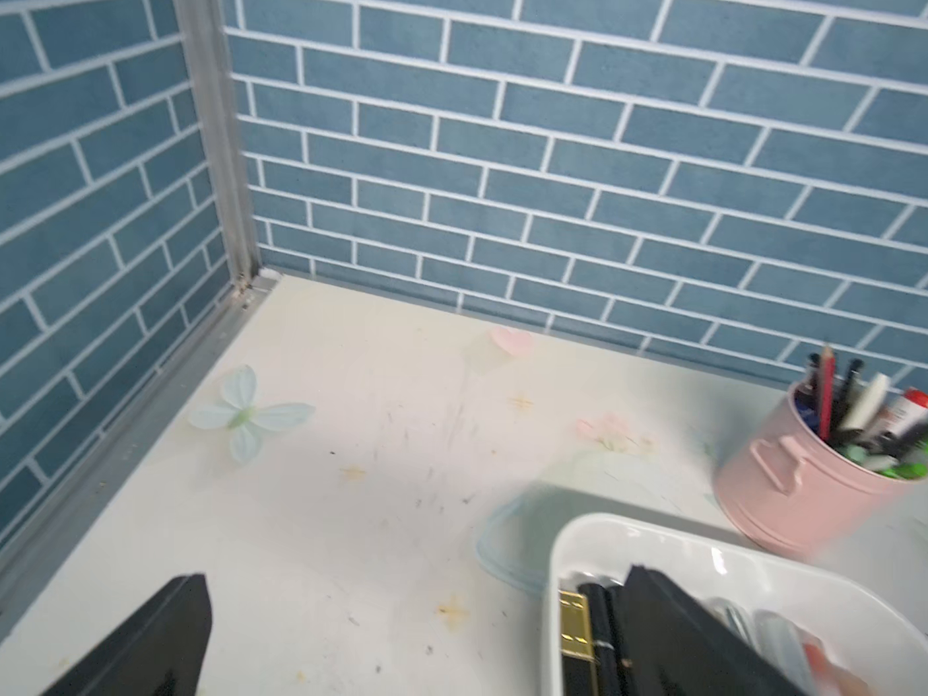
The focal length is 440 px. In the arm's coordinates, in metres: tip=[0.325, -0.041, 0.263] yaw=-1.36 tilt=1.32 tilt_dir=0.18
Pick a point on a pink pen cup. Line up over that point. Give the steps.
Pink pen cup: pixel (795, 493)
Where the gripper would land: below the image
Offset right in the image ≈ 0.327 m
Offset up in the image ≈ 0.143 m
Image right, in the arm's axes = (cos(yaw), sin(yaw)) = (cos(-1.36), sin(-1.36)) = (0.209, -0.978)
Image up, in the arm's axes = (-sin(yaw), cos(yaw)) = (0.978, 0.209)
Move = offset right · image right + offset up · image up = 0.327 · (0.209, -0.978) + 0.143 · (0.978, 0.209) = (0.208, -0.290) m
Goal = tip + move = (0.325, -0.041) + (0.208, -0.290) = (0.533, -0.331) m
Length of the move = √(0.208² + (-0.290)²) = 0.357 m
Lined up to begin with (within 0.02 m)? 0.357 ≥ 0.02, so no
